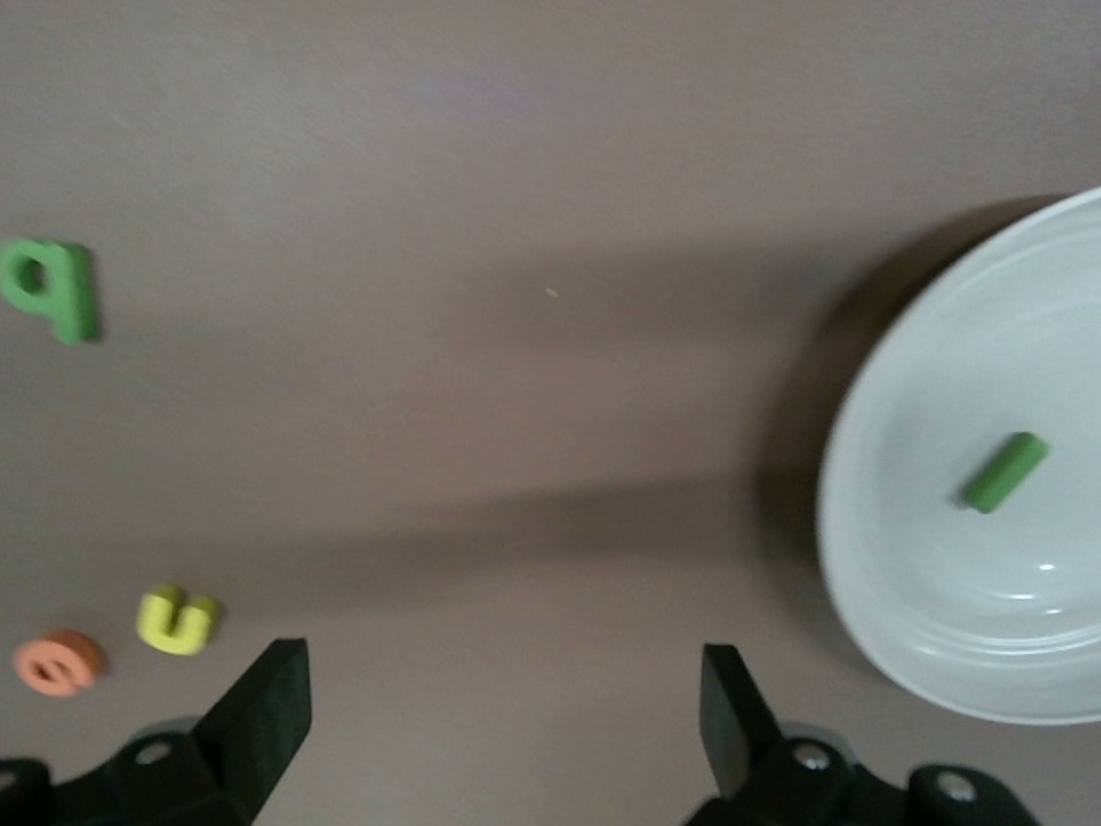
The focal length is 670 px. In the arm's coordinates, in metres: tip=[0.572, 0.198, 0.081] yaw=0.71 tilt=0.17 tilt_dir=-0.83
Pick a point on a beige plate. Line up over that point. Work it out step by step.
Beige plate: pixel (895, 568)
Where the gripper would land: (521, 510)
Offset right in the picture ≈ 0.138 m
Offset up in the picture ≈ -0.021 m
Picture right, in the arm's axes = (cos(yaw), sin(yaw)) = (cos(0.71), sin(0.71)) = (0.758, 0.652)
Picture up, in the arm's axes = (-sin(yaw), cos(yaw)) = (-0.652, 0.758)
Move = offset right × picture right + offset up × picture up = 0.138 × (0.758, 0.652) + (-0.021) × (-0.652, 0.758) = (0.118, 0.074) m
New position = tip + move = (0.572, 0.198) + (0.118, 0.074) = (0.690, 0.272) m
Length of the move = √(0.118² + 0.074²) = 0.139 m
Lined up before the move (within 0.02 m)? 0.139 ≥ 0.02, so no
